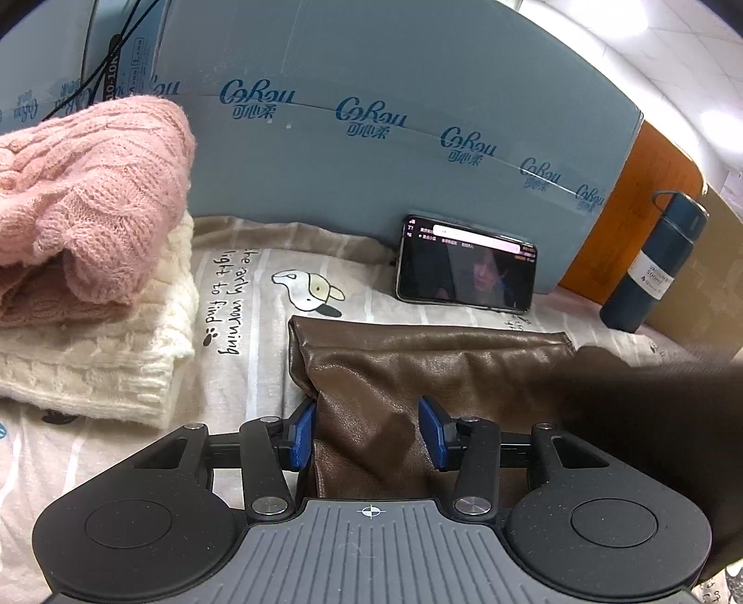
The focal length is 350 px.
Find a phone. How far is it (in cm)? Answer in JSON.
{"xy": [466, 264], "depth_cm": 31.7}
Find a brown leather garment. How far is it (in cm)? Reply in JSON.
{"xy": [408, 372], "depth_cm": 17.4}
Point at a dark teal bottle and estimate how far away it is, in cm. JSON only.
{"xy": [655, 264], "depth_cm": 34.3}
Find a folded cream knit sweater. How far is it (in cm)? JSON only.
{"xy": [107, 352], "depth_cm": 12.8}
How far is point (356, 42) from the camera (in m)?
0.189
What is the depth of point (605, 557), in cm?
3.9
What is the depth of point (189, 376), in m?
0.168
